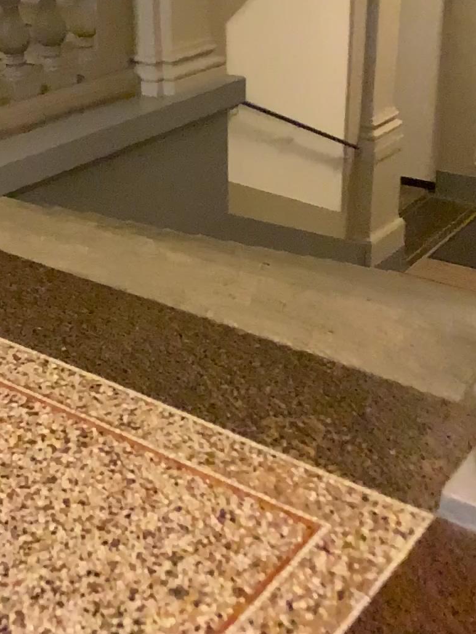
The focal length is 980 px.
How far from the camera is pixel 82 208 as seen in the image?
176 inches

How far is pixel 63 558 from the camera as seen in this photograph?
207cm

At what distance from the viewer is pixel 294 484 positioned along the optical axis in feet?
7.54

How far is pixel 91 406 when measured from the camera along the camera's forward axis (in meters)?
2.58

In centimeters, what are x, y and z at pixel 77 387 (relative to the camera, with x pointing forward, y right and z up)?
(266, -44, -19)

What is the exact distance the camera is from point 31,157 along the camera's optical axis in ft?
15.0

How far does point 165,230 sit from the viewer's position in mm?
4285

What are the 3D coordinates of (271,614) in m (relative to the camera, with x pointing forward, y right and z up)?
(1.95, 0.06, -0.56)

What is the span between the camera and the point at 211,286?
10.6ft

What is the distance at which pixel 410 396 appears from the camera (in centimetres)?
264

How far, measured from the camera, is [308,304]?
311 centimetres

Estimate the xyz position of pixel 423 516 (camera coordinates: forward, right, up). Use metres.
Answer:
(2.21, 0.40, -0.43)
